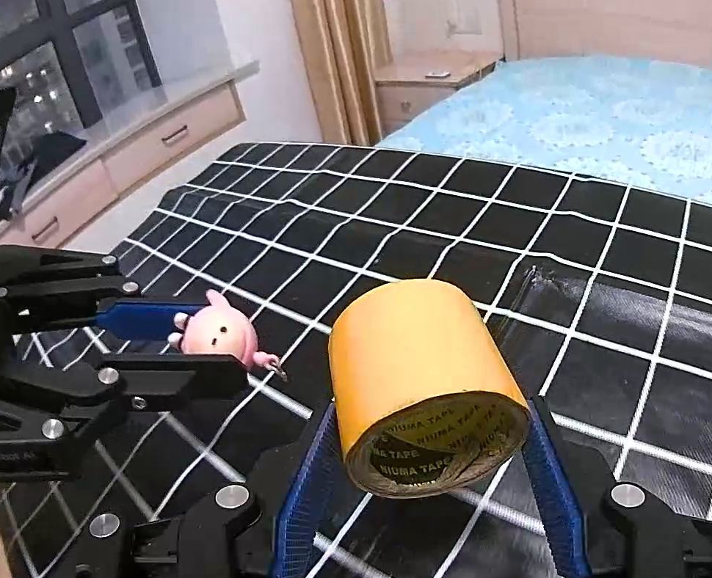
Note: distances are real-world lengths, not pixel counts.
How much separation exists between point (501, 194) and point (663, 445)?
225mm

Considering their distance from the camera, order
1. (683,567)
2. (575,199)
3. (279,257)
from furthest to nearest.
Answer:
1. (279,257)
2. (575,199)
3. (683,567)

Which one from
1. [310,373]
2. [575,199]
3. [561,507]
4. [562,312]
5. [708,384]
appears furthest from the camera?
[575,199]

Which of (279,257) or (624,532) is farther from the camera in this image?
(279,257)

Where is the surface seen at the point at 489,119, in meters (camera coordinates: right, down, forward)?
(0.346, -0.460, 1.118)

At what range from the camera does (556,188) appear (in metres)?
0.316

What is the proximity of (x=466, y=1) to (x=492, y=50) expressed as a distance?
0.264 meters

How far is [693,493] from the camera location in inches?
5.37

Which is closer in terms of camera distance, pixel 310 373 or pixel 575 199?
pixel 310 373

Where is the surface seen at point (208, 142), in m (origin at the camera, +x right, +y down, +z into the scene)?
(-0.563, -0.535, 1.555)

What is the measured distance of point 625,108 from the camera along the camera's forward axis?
1006 mm

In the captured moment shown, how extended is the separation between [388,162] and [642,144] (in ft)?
2.567

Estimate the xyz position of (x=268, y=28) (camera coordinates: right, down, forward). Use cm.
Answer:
(-38.6, -101.6, 154.8)

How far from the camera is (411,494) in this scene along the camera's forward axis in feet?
0.385

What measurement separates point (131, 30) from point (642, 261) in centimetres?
232.6

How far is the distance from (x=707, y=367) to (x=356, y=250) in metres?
0.242

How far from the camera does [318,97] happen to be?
179.4 centimetres

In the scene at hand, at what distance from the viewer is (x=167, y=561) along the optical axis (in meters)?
0.066

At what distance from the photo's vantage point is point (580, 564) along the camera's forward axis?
5.8cm

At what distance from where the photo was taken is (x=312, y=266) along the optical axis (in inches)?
12.95

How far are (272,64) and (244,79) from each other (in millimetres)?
139

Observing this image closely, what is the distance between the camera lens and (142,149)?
1.377m

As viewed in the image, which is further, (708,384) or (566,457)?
(708,384)
